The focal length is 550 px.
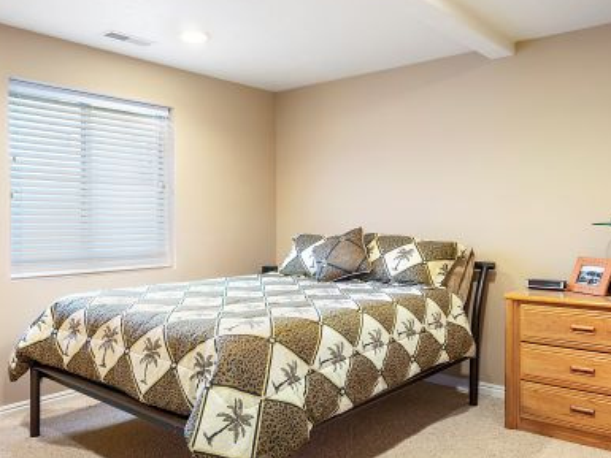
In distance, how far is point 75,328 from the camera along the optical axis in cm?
251

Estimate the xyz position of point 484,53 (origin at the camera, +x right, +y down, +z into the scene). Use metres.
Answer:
(1.10, -1.10, 3.59)

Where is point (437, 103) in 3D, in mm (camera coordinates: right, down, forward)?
(896, -868, 3945)

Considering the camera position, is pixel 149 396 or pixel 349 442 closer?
pixel 149 396

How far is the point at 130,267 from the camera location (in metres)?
3.71

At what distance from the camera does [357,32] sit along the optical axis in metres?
3.32

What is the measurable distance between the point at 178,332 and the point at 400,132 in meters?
2.58

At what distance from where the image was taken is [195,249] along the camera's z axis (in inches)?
162

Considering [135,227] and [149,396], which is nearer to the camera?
[149,396]

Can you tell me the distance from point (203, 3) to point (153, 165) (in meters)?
1.41

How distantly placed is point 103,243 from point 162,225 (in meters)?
0.50

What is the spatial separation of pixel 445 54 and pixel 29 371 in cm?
330

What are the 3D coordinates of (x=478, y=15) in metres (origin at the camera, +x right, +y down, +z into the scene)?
(0.93, -1.17, 3.15)

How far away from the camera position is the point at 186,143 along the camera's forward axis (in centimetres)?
403

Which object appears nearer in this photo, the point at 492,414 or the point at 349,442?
the point at 349,442

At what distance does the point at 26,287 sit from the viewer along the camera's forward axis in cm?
310

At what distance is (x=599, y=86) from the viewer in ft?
11.1

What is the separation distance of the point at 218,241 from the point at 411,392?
1.80m

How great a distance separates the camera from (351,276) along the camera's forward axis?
3.72 m

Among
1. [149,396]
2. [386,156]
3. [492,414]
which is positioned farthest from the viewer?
[386,156]

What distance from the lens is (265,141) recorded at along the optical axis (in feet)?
15.5

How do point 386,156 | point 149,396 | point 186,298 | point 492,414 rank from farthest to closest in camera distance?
point 386,156 > point 492,414 > point 186,298 > point 149,396

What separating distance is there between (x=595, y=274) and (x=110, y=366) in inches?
102
